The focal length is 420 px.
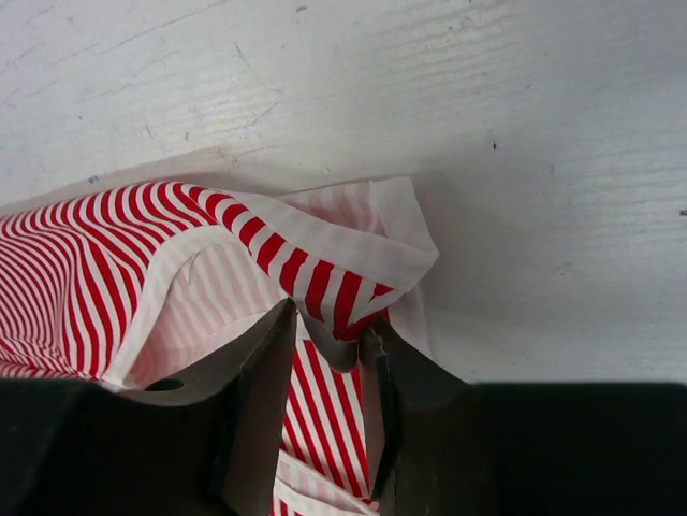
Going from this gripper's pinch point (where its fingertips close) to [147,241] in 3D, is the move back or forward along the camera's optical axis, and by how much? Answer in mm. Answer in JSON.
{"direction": "forward", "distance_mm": 34}

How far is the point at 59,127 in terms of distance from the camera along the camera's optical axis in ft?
0.611

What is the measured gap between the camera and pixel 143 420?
0.042 meters

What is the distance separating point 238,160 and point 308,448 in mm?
145

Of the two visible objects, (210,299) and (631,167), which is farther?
(210,299)

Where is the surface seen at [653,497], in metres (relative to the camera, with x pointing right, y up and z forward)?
(0.021, -0.016, 0.028)

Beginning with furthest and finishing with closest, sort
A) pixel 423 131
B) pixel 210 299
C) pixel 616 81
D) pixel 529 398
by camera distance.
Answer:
pixel 210 299 > pixel 423 131 > pixel 616 81 > pixel 529 398

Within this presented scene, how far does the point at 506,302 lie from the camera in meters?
0.137

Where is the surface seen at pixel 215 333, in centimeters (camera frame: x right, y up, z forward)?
(-6.1, -3.3, 20.1)

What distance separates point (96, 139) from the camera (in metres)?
0.180

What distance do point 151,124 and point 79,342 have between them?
0.148m

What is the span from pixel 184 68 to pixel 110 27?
3.5 cm

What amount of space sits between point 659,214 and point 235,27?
13.5cm

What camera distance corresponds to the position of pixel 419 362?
0.089m

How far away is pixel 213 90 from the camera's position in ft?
0.481

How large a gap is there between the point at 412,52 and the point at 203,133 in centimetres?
8.3

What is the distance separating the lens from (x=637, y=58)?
9.7 centimetres

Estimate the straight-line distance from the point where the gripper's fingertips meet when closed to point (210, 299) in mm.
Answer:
69

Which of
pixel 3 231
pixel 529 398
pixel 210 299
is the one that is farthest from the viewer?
pixel 3 231

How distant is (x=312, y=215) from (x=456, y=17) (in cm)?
7.2

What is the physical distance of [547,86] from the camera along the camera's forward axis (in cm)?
10.6

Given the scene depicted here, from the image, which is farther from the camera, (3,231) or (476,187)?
(3,231)

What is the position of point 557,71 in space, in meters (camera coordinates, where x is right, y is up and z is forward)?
(0.054, 0.048, 0.104)

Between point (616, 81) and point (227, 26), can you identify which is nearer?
point (616, 81)

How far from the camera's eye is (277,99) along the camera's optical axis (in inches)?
5.44

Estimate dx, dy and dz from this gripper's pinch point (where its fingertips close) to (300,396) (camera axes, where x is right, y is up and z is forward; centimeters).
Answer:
(-1.4, -4.5, 4.8)

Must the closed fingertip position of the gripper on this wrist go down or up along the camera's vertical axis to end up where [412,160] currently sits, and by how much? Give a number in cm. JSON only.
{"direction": "up", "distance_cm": 4.8}
